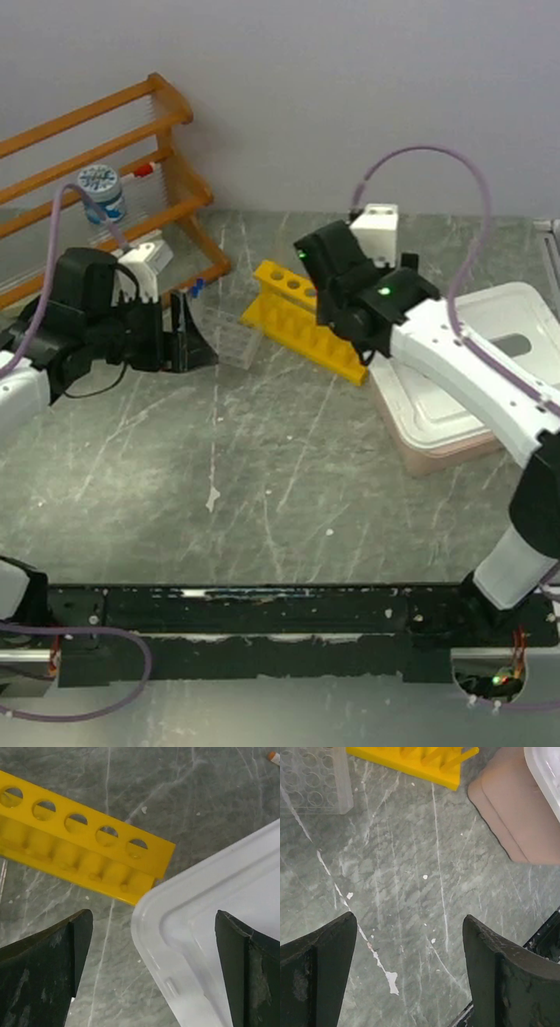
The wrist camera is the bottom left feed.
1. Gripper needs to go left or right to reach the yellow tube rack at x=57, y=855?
left
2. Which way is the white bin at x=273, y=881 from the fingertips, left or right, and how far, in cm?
9.4 cm right
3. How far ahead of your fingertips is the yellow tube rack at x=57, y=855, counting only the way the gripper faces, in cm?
14.8 cm
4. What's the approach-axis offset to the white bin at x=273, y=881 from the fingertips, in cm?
5.3 cm
